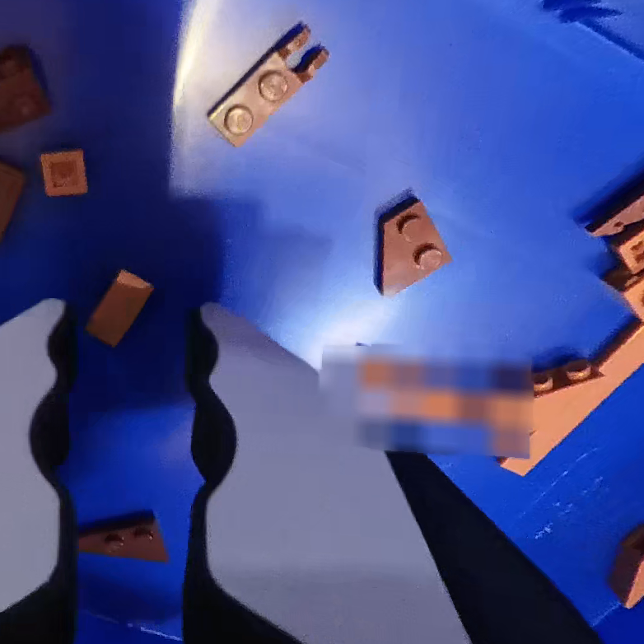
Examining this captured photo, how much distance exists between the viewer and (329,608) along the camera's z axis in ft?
0.23

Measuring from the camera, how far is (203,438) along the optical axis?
0.10 meters

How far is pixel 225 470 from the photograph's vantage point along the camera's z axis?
95 mm

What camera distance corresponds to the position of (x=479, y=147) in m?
0.14

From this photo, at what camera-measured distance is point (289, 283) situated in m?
0.15

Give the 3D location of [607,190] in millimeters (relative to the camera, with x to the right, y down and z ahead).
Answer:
(53, -26, 157)

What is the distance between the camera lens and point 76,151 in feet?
0.39

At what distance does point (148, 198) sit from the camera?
13.0 centimetres

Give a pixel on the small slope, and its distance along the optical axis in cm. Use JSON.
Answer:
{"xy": [119, 306], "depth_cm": 13.4}

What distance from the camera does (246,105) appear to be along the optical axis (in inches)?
4.90
